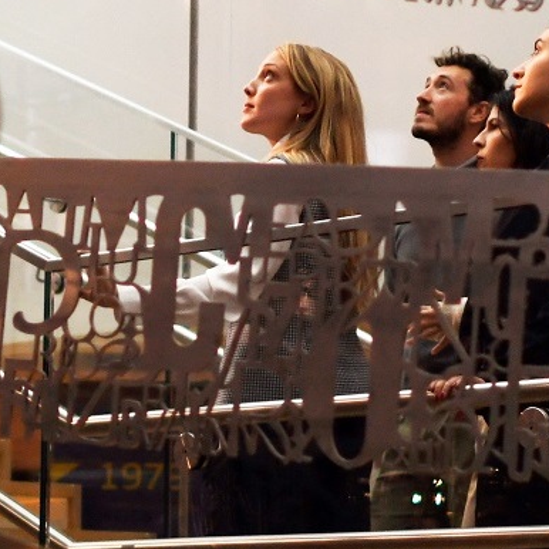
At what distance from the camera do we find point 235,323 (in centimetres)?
186

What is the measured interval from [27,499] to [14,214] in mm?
972

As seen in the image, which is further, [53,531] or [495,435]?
[53,531]

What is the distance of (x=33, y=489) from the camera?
2665 millimetres

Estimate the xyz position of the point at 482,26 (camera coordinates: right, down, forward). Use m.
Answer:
(0.53, -0.63, 4.64)

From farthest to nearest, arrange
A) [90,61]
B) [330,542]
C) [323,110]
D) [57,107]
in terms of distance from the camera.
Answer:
[90,61]
[57,107]
[323,110]
[330,542]

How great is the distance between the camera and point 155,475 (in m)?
2.69

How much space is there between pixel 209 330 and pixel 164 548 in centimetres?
79

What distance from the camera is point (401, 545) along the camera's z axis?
2281mm

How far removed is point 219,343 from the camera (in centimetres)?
177

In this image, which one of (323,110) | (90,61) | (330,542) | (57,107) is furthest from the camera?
(90,61)

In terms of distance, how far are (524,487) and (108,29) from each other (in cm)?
360

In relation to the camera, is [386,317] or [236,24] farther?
[236,24]

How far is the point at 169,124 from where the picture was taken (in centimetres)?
451

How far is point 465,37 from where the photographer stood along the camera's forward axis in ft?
15.3

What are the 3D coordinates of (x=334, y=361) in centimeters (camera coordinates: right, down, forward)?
(6, 9, 183)

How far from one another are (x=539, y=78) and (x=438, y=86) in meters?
0.70

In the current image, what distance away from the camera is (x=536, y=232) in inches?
74.0

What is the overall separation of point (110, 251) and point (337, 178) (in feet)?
0.79

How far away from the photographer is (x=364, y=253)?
1817 millimetres

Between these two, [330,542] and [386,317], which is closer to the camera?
[386,317]

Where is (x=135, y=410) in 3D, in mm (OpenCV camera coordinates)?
(-134, 132, 1764)

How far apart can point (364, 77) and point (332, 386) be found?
320 cm
